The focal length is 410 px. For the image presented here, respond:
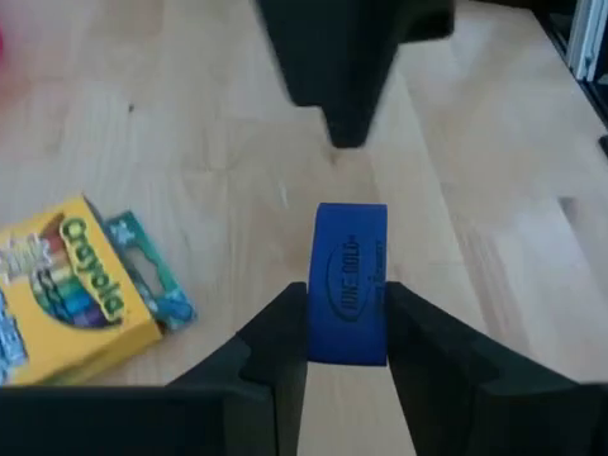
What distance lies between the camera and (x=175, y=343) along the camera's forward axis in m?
0.19

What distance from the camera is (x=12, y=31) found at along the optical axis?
0.896ft

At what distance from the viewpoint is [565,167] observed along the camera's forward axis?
0.31 metres

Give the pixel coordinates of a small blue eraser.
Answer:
(347, 285)

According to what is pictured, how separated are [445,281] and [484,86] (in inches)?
7.92

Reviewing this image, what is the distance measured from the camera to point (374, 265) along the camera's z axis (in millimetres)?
108

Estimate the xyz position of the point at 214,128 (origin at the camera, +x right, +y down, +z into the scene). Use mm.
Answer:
(-57, -64, 264)

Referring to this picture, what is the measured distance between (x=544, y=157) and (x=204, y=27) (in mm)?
281

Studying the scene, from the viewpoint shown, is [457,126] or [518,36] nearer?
[457,126]

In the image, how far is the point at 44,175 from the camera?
0.22m

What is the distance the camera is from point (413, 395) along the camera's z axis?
3.29 inches

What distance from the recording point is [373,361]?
0.318ft

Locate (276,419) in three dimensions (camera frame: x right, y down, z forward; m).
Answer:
(-0.004, 0.030, 0.063)

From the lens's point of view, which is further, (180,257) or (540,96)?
(540,96)

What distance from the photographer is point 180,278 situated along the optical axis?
0.21 meters

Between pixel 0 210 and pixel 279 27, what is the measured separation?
0.615 ft

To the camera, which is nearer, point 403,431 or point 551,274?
point 403,431
